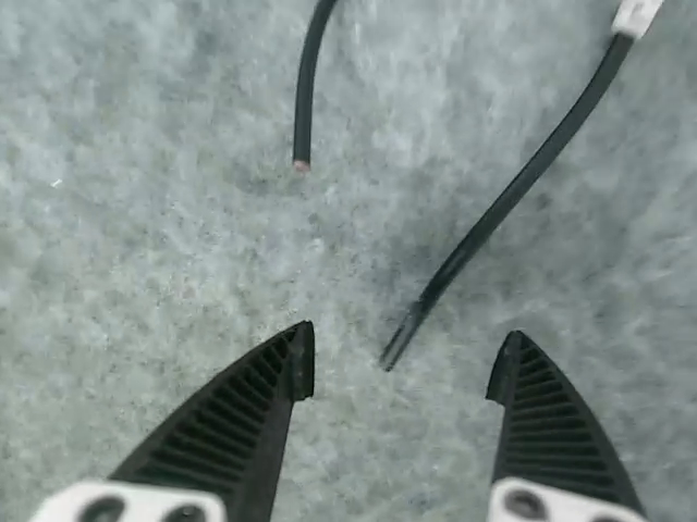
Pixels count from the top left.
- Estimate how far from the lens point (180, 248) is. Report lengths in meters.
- 0.152 m.
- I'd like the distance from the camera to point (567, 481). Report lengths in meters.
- 0.080 m.
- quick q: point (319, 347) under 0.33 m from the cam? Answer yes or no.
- Yes.
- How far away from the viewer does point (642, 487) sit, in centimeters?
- 18.0 cm.
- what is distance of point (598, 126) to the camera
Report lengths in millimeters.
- 158 mm.
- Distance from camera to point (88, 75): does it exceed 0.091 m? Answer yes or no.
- Yes.
